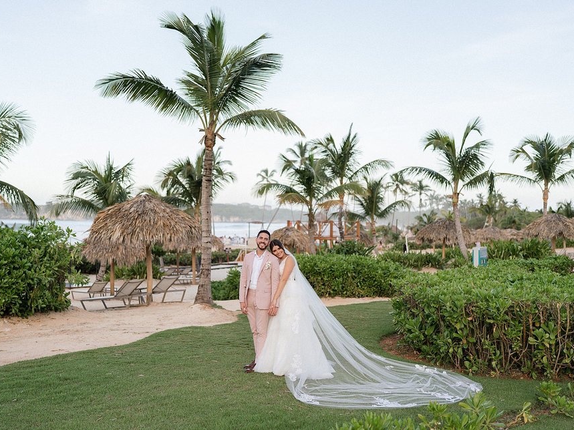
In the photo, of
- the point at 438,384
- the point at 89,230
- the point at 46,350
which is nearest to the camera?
the point at 438,384

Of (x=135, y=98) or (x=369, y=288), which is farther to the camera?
(x=369, y=288)

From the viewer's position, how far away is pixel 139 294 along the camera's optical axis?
14.7 metres

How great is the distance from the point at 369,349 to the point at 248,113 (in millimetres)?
6880

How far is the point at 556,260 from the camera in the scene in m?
13.7

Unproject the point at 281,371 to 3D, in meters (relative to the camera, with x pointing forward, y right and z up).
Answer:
(5.73, -0.06, -1.85)

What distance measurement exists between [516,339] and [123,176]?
71.4 feet

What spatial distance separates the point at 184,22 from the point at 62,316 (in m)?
7.11

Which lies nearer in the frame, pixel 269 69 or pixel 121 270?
pixel 269 69

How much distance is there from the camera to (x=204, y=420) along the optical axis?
165 inches

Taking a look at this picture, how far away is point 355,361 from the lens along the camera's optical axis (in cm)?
601

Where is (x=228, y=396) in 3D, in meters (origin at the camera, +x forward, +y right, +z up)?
(4.92, -0.59, -1.85)

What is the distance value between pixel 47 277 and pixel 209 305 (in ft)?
12.6

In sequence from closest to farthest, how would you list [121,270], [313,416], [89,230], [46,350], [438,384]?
[313,416] < [438,384] < [46,350] < [89,230] < [121,270]

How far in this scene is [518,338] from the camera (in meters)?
5.69

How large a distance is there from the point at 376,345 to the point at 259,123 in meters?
6.57

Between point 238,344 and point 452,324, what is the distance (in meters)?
3.31

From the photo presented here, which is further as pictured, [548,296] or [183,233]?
[183,233]

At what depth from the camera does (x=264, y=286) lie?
19.7 ft

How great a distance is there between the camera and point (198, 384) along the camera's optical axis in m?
5.33

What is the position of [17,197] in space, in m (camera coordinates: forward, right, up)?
(14.41, -8.13, 0.52)

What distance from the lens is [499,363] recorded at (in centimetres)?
592

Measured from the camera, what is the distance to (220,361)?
21.1 feet
